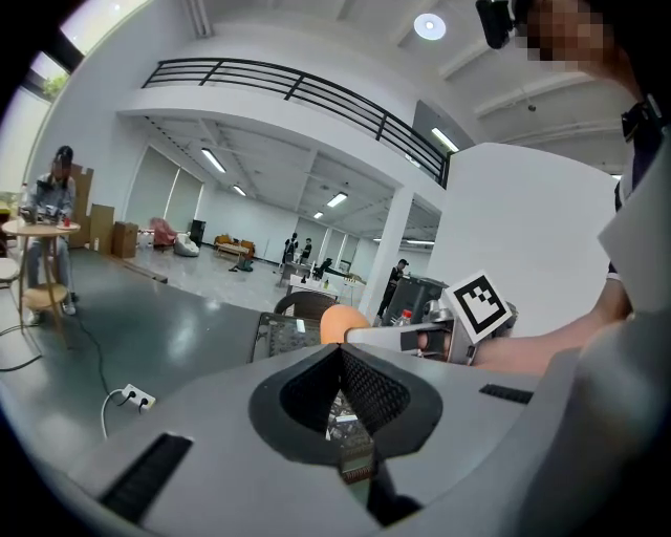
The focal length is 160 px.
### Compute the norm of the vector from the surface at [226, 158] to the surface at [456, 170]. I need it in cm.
487 cm

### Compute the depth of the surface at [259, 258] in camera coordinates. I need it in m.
5.34 m

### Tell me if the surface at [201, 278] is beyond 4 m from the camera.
nope

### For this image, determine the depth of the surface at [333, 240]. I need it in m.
5.46 m

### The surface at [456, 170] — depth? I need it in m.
2.23 m

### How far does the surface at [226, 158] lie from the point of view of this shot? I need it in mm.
2855 mm

